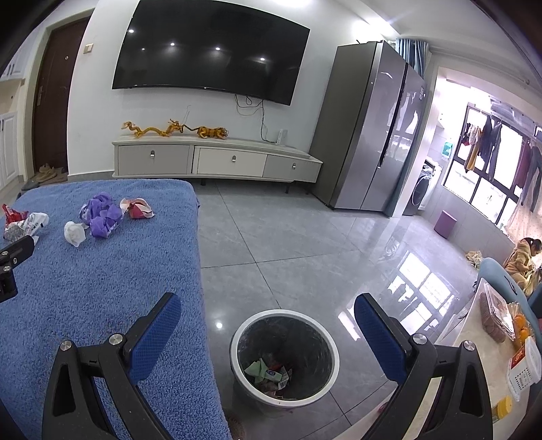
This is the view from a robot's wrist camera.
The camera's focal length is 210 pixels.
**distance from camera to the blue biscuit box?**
The camera can't see the blue biscuit box from here.

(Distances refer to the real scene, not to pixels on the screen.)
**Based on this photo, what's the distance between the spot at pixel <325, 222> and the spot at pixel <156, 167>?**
1364 mm

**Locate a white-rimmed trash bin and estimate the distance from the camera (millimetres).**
<285, 355>, 541 mm

